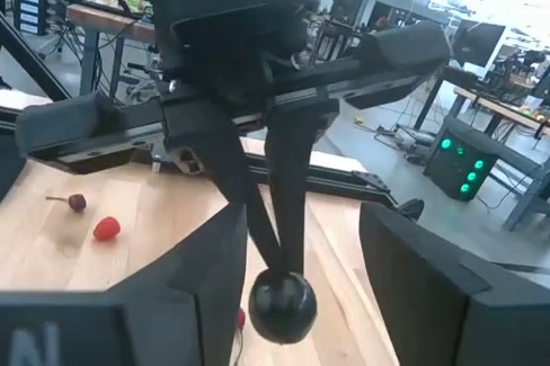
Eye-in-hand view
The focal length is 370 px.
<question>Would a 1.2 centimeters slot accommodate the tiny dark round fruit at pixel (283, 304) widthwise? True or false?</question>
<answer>false</answer>
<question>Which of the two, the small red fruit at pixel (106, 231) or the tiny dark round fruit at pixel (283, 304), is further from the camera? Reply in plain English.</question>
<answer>The small red fruit is the more distant one.</answer>
